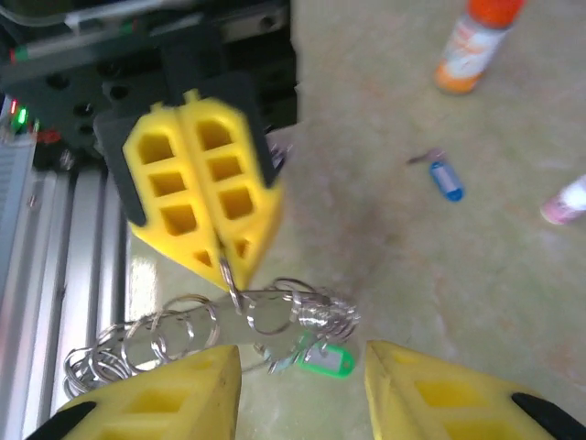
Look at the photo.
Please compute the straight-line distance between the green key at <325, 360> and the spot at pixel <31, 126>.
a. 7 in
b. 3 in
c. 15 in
c. 15 in
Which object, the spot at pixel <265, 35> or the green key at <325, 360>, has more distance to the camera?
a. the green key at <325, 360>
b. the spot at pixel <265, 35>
a. the green key at <325, 360>
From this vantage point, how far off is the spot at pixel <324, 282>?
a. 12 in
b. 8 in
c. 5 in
a. 12 in
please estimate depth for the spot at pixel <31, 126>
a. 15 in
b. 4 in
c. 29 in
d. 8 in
a. 15 in
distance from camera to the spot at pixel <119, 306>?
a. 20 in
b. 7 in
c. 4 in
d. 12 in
d. 12 in
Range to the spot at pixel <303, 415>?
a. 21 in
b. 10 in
b. 10 in
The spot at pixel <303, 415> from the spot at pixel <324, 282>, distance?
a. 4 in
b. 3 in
a. 4 in
